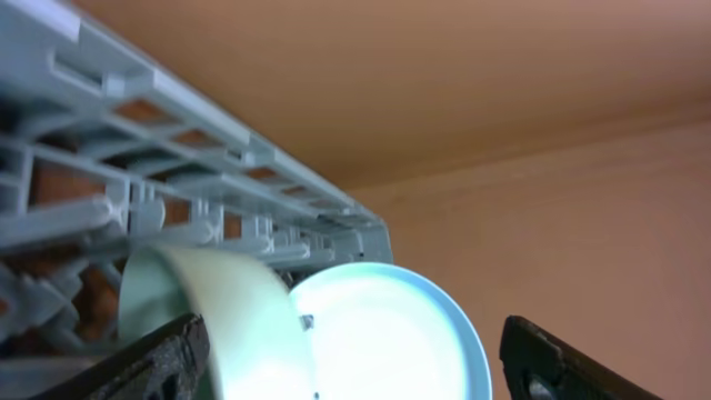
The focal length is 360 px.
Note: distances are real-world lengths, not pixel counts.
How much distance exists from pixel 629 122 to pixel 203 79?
471mm

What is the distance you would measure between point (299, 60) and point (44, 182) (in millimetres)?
162

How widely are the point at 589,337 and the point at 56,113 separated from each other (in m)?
0.534

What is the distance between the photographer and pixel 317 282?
29.2 cm

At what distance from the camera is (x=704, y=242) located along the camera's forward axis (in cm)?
40.7

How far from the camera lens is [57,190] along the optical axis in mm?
185

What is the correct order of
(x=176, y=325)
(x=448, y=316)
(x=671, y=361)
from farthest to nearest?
(x=671, y=361), (x=448, y=316), (x=176, y=325)

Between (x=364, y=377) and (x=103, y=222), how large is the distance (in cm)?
23.4

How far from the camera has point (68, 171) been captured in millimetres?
188

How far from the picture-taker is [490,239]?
48.2 cm

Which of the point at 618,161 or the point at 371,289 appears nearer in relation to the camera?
the point at 371,289

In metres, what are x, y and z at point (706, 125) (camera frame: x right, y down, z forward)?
(0.411, -0.086, 0.415)

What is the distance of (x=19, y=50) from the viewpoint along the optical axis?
0.374ft

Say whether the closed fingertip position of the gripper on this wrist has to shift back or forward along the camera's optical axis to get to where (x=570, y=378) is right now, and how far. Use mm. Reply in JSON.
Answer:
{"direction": "back", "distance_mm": 30}

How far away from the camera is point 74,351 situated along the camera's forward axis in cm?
18.5

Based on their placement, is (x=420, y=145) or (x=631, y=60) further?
(x=420, y=145)

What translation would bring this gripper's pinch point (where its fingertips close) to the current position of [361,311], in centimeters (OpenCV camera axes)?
(0.8, 5.9, 20.6)

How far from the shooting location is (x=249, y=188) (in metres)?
0.269

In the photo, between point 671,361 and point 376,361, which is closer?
point 376,361

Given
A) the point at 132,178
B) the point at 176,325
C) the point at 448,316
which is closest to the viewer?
the point at 176,325

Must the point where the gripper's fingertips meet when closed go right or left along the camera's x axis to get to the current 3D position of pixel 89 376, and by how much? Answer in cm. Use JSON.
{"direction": "left", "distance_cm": 4.4}

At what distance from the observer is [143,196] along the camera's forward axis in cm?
22.6

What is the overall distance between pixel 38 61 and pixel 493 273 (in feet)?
1.574

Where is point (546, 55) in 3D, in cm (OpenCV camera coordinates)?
(15.4, -11.4, 28.4)

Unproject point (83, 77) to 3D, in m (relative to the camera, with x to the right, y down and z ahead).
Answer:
(-0.103, -0.047, 0.136)

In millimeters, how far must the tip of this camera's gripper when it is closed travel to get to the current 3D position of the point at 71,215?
112

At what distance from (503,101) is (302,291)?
261 mm
